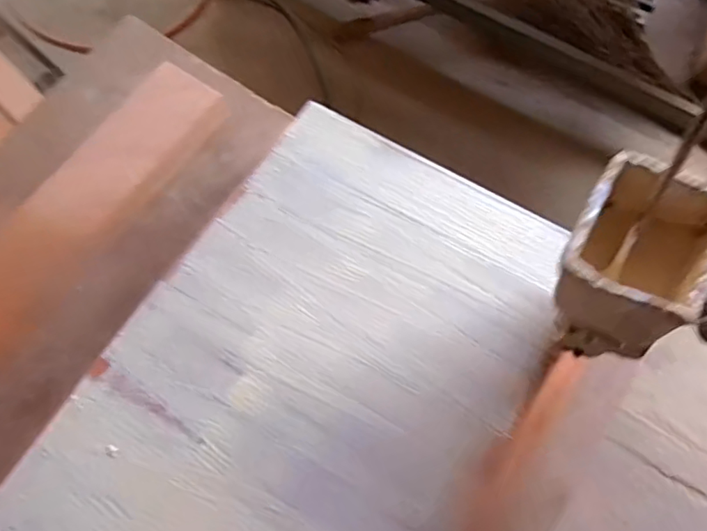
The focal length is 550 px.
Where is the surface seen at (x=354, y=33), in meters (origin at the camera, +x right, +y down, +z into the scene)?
(0.002, -0.683, 1.691)

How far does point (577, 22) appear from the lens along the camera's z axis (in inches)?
65.03

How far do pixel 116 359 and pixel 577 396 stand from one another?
3.629 feet

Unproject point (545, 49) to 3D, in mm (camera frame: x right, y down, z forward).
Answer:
(554, -617, 1632)

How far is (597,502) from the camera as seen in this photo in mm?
1242

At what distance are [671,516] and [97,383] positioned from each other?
4.306 ft

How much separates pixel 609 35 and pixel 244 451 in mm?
1613

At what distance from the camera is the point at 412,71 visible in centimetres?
174.8

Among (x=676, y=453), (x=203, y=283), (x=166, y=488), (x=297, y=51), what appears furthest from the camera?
(x=297, y=51)

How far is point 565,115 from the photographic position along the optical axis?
1.670 m

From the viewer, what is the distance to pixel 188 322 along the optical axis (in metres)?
0.552

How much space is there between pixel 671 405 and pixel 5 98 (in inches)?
69.44

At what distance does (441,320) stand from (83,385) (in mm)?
358

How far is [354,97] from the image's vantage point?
178.5 cm

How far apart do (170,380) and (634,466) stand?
119.0 centimetres

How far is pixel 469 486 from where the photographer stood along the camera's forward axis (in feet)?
1.621

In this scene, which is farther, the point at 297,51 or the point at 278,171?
the point at 297,51

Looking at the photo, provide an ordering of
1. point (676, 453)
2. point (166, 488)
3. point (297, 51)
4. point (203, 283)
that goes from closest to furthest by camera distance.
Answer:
point (166, 488) → point (203, 283) → point (676, 453) → point (297, 51)

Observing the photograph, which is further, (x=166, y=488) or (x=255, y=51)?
(x=255, y=51)

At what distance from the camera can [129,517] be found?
0.481 m

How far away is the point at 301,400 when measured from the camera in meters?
0.524

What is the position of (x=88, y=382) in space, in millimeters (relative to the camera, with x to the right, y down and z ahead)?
(-259, 116, 535)

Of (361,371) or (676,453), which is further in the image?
(676,453)
